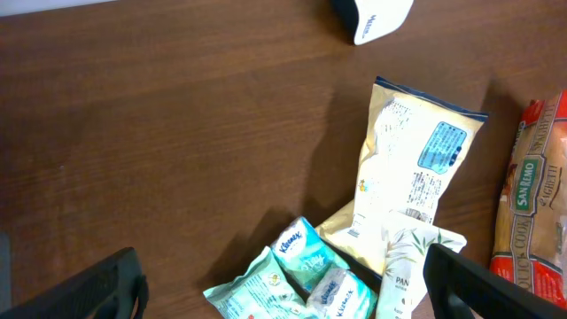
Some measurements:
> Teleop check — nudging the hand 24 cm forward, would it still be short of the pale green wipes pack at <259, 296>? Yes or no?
no
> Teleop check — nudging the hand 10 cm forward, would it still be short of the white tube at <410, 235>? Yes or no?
yes
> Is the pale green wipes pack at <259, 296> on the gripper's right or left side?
left
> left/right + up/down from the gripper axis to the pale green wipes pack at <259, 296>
2.5 cm to the left; 17.7 cm down
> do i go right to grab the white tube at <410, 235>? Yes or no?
yes
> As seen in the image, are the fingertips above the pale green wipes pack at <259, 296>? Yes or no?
yes
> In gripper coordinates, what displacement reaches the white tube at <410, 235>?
13.3 cm to the right; 13.2 cm down; 16.6 cm forward
